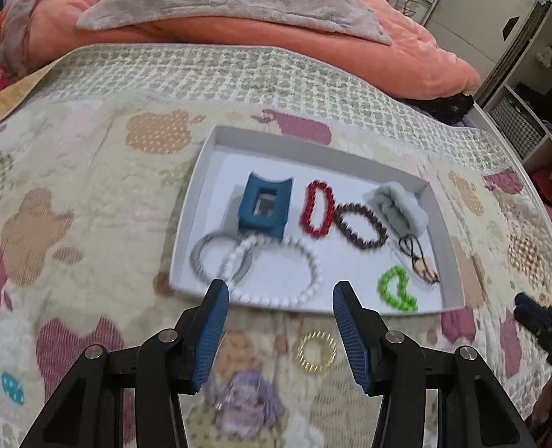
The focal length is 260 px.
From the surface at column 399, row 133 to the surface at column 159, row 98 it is 47.6 centimeters.
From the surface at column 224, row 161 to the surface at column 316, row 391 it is 27.9 centimeters.
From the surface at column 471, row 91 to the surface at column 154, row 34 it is 95.7 centimeters.
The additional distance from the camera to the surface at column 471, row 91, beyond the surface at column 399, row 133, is 12.3 centimeters.
